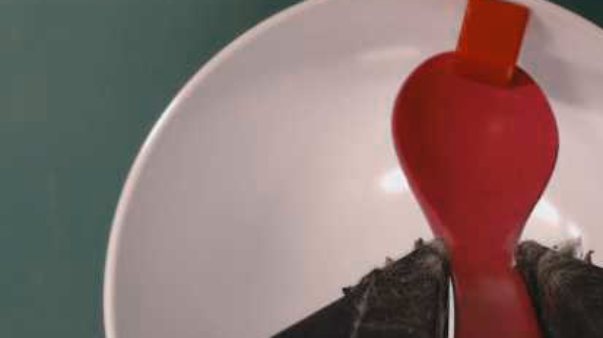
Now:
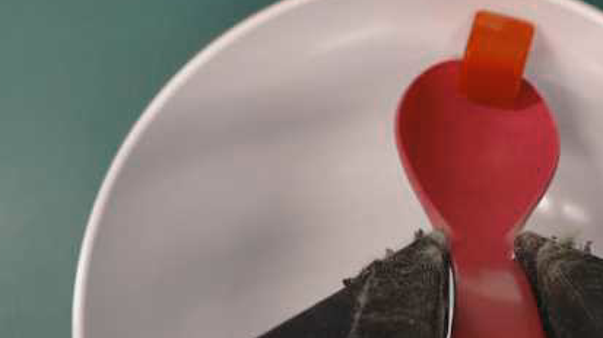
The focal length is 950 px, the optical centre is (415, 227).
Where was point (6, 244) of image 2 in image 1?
[40, 175]
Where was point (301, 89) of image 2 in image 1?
[309, 78]
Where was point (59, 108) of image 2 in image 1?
[82, 45]
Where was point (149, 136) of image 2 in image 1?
[163, 141]
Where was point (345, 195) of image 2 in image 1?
[350, 161]
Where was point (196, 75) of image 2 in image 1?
[206, 83]
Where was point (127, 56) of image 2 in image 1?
out of view
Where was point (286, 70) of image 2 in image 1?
[294, 65]
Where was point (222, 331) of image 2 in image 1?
[234, 291]
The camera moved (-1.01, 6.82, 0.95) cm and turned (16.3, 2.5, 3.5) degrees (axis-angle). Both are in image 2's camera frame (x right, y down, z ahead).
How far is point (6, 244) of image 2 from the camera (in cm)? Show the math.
Same point in image 1: (40, 175)
Lens distortion: small
Without the rotation = (40, 175) rotated by (-16.3, -2.5, -3.5) degrees = (-15, 477)
Disparity in y = 477 - 244 = 233 px
Pixels from centre = 477 - 227 = 250 px
Depth = (focal length * move down - pixels from centre * move ahead) / disparity = (950 * 6.82 - 250 * 0.95) / 233 = (6479 - 237.5) / 233 = 6241.5 / 233 = 26.8 cm
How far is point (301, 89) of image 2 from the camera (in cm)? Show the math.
Same point in image 1: (309, 78)
Lens distortion: small
Without the rotation = (309, 78) rotated by (-16.3, -2.5, -3.5) degrees = (266, 358)
Disparity in y = 358 - 89 = 269 px
Pixels from centre = 358 - 227 = 131 px
Depth = (focal length * move down - pixels from centre * move ahead) / disparity = (950 * 6.82 - 131 * 0.95) / 269 = (6479 - 124.45) / 269 = 6354.55 / 269 = 23.6 cm
